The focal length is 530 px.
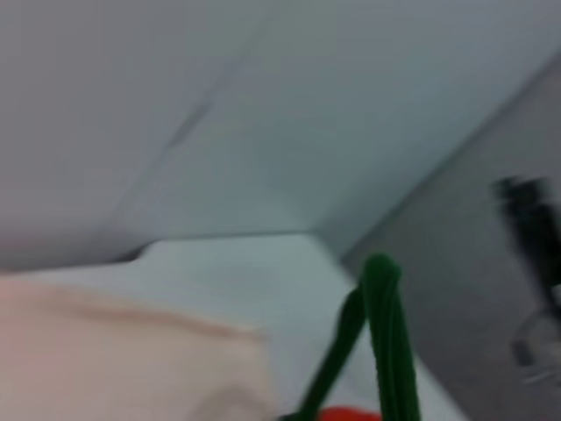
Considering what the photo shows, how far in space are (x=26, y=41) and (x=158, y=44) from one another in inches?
3.19

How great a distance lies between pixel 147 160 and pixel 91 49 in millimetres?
122

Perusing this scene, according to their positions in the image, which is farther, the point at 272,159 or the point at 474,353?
the point at 474,353

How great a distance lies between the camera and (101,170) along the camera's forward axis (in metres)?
0.388

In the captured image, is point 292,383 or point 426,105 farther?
point 426,105

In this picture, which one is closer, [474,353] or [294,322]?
[294,322]

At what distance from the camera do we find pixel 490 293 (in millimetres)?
1193

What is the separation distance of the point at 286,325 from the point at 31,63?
14.53 inches

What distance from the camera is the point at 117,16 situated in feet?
0.996

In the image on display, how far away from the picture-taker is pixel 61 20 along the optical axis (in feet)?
0.930

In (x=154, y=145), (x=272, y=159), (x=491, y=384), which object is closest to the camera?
(x=154, y=145)

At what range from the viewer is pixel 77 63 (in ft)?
0.998

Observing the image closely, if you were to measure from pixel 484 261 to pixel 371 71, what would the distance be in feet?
2.550

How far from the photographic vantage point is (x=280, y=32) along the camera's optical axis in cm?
39.7

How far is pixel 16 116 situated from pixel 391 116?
0.498 metres

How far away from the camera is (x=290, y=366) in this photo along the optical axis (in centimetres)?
51.9

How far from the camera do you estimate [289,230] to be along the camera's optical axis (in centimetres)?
74.8

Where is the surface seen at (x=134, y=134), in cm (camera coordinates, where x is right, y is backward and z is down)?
(-9.9, -37.9, -5.5)

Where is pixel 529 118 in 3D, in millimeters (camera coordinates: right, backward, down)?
(549, -1165, -203)

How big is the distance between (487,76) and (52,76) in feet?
2.420

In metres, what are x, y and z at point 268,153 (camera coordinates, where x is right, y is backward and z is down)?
(-0.006, -0.537, -0.060)

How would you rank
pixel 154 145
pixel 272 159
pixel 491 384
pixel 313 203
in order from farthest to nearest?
pixel 491 384 > pixel 313 203 > pixel 272 159 > pixel 154 145

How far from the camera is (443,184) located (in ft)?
3.945
